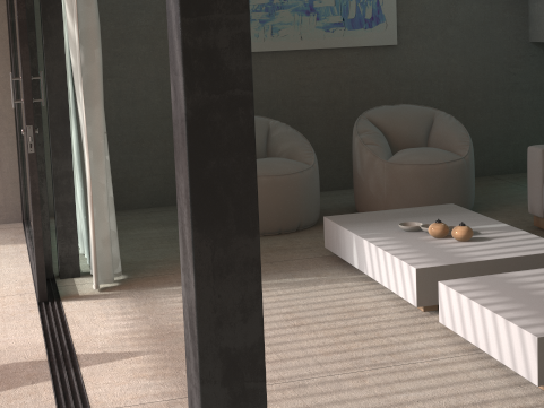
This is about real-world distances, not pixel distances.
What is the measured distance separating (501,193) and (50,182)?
3.65 m

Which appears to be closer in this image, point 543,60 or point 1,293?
point 1,293

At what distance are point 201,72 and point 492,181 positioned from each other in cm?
738

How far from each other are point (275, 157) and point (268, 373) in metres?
3.09

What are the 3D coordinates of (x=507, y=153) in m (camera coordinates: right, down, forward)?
(2.15, -0.47, 9.05)

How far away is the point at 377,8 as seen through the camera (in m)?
8.44

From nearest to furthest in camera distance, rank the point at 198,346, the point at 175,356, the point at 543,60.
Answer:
1. the point at 198,346
2. the point at 175,356
3. the point at 543,60

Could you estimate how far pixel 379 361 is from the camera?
4442 millimetres

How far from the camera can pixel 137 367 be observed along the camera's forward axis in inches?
178

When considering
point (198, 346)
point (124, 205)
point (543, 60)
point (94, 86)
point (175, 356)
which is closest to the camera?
point (198, 346)

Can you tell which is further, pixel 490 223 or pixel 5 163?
pixel 5 163

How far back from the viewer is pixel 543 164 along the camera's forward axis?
665 cm

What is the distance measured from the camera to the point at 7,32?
7703 millimetres

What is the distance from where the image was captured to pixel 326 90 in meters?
8.48

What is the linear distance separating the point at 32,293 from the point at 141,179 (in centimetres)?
243

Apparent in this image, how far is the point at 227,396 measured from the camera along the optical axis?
180cm

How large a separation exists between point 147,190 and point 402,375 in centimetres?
433

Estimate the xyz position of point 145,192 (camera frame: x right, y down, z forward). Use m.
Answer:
(-1.03, -0.10, 8.21)

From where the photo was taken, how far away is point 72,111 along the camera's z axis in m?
6.18

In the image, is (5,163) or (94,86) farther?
(5,163)

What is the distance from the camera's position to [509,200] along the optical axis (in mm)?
7880

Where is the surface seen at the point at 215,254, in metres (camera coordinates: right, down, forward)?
(-0.10, 0.09, 1.75)

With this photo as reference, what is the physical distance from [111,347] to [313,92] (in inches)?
163
